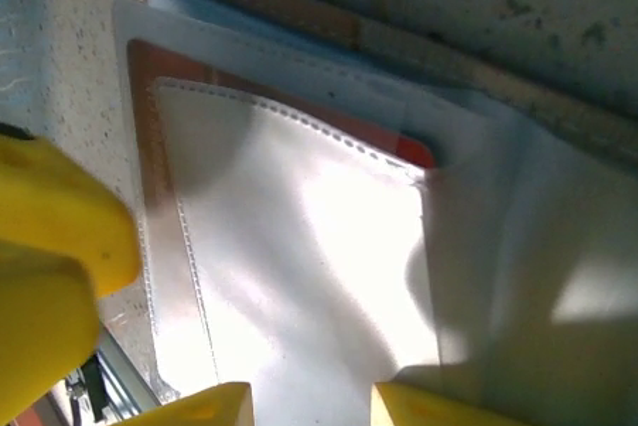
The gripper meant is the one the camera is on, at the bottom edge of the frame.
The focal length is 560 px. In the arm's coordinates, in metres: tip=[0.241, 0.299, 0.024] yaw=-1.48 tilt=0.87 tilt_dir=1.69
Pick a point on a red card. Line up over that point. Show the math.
Red card: at (415, 152)
Spot straight below the gripper: (351, 383)
Offset right in the image ≈ 0.010 m
Offset up in the image ≈ 0.047 m
Image right, in the arm's axes = (cos(yaw), sin(yaw)) = (cos(-1.48), sin(-1.48)) = (0.091, -0.996)
Image up, in the arm's axes = (-sin(yaw), cos(yaw)) = (0.996, 0.091)
Move = offset right × image right + offset up × image up = 0.010 × (0.091, -0.996) + 0.047 × (0.996, 0.091) = (0.048, -0.006) m
Goal = tip + move = (0.241, 0.299) + (0.048, -0.006) = (0.289, 0.293) m
Distance to move = √(0.048² + (-0.006)²) = 0.048 m
Lined up before moving (within 0.02 m)? 0.048 ≥ 0.02, so no
